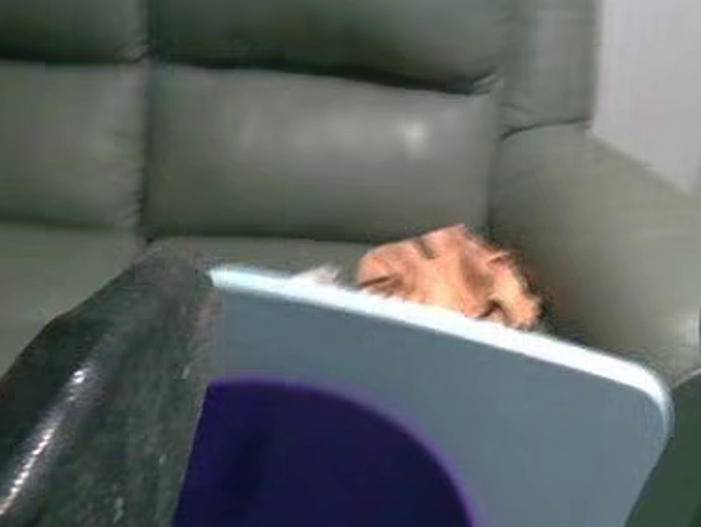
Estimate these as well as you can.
### Is point <580, 306> more distant from the camera than 0.4 m?
Yes.

### Estimate depth: point <505, 77>. Answer in metres. Reply in plain English.
1.127 m from the camera.

### Which sits further from the lens, point <141, 374> or point <580, 469>? Reply in plain English.
Probably point <580, 469>.

### Is point <38, 381> at a shallower depth than point <677, 252>?
Yes.

